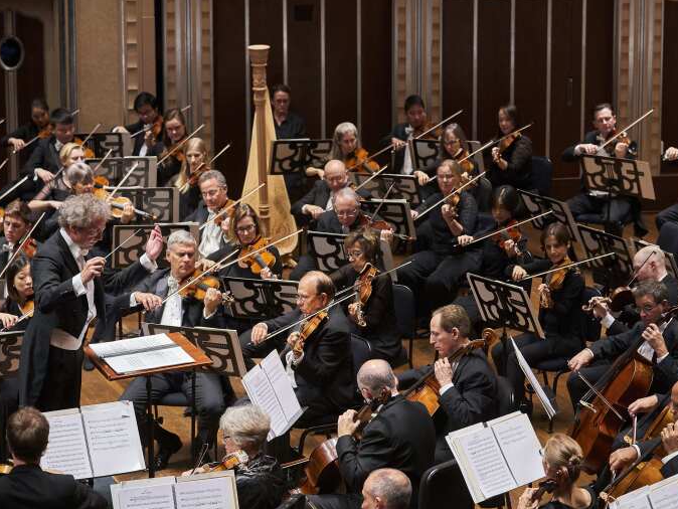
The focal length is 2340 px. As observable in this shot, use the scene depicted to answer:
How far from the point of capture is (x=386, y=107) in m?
24.1

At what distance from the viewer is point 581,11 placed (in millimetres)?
24070

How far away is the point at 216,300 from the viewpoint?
12025mm

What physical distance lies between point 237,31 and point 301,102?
1008mm

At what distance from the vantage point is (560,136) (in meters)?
24.3

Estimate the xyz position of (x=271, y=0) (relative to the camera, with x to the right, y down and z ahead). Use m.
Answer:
(-0.68, -2.54, 23.38)

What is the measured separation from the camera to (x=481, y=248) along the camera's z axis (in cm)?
1546

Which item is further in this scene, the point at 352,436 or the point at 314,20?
the point at 314,20

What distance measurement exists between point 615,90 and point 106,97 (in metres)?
5.27

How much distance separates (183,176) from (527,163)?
292 cm

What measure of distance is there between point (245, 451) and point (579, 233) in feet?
18.9

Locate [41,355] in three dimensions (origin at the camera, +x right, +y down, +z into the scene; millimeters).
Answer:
(-1371, 466, 10766)

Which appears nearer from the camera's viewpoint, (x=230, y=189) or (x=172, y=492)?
(x=172, y=492)

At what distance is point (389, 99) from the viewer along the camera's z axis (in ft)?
78.9

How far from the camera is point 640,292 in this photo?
455 inches

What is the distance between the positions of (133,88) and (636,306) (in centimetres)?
1106

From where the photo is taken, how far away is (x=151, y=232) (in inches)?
532

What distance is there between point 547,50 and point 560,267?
1108 cm

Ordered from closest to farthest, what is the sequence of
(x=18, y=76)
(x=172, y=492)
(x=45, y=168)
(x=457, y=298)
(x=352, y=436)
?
1. (x=172, y=492)
2. (x=352, y=436)
3. (x=457, y=298)
4. (x=45, y=168)
5. (x=18, y=76)

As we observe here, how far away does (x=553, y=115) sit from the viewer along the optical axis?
2427 centimetres

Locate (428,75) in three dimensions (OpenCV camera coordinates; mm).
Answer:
(899, -1804, 23664)

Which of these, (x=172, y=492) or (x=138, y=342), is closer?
(x=172, y=492)

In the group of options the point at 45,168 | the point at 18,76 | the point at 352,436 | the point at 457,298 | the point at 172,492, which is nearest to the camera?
the point at 172,492
